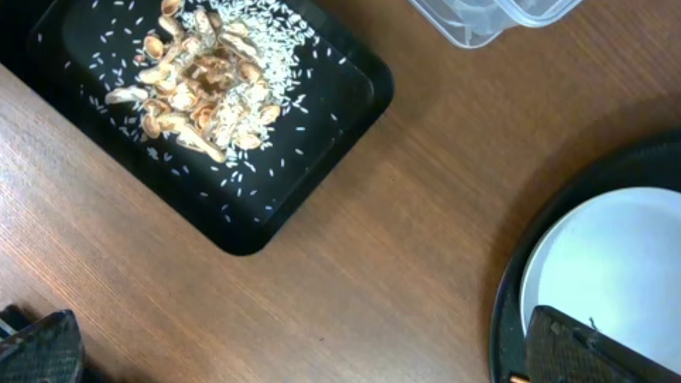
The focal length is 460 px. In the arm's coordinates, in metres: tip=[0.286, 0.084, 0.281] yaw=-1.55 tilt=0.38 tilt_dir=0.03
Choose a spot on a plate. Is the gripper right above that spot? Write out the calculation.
Plate: pixel (637, 267)
Where the gripper would land: (307, 187)
Error right in the picture ~ 0.281 m
Error up in the picture ~ -0.065 m
Picture right, in the arm's axes = (cos(yaw), sin(yaw)) = (cos(-1.55), sin(-1.55)) = (0.021, -1.000)
Picture up, in the arm's axes = (-sin(yaw), cos(yaw)) = (1.000, 0.021)
Move = error right * picture right + error up * picture up = 0.281 * (0.021, -1.000) + (-0.065) * (1.000, 0.021) = (-0.059, -0.282) m
Goal = tip + move = (0.286, 0.084) + (-0.059, -0.282) = (0.227, -0.198) m
Length of the move = sqrt((-0.059)**2 + (-0.282)**2) = 0.288 m
Lined up (within 0.02 m)? 0.288 >= 0.02, so no
